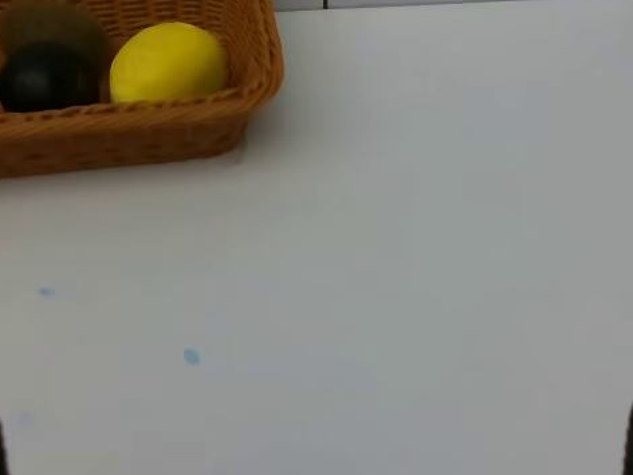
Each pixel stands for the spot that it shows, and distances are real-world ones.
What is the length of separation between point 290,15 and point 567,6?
0.745 ft

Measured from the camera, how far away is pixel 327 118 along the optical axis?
0.58 meters

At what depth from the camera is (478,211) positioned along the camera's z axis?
20.43 inches

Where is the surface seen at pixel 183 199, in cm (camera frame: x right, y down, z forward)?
(-8.8, -2.5, 53.2)

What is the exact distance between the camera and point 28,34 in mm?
571

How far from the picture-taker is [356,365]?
442 mm

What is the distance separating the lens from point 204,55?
0.53 m

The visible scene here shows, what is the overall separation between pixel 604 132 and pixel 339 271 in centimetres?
22.1

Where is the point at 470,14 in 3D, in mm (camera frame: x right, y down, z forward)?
(125, -183, 672)

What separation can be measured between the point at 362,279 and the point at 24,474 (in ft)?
0.70

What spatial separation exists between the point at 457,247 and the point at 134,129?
0.21m

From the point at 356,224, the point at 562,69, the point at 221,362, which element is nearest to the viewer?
the point at 221,362

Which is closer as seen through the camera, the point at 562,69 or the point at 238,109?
the point at 238,109

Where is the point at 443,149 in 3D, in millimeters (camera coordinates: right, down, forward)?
(87, -60, 560)

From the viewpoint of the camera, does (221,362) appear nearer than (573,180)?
Yes

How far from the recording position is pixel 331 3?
2.218 ft

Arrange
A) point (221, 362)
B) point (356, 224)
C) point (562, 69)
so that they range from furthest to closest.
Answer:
point (562, 69), point (356, 224), point (221, 362)

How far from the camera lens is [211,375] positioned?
1.441 ft

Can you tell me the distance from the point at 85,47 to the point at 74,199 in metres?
0.11

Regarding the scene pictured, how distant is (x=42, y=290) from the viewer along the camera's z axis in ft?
1.58

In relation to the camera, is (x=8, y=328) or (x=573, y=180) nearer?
(x=8, y=328)

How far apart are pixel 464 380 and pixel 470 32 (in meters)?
0.33

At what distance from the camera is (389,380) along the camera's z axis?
43.6 cm
